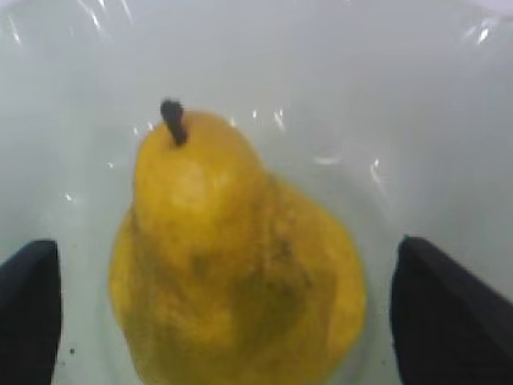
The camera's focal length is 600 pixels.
**Question:** Imagine someone sliding the yellow pear over to the plate at x=378, y=88. Right or left, in the image?
A) right
B) left
**Answer:** A

**Question:** Looking at the plate at x=378, y=88, would the yellow pear have to come closer to the camera or go farther from it to end up there?
A) farther
B) closer
**Answer:** A

**Question:** To get to the plate at x=378, y=88, does the yellow pear need to travel up or down in the frame?
A) up
B) down
**Answer:** A

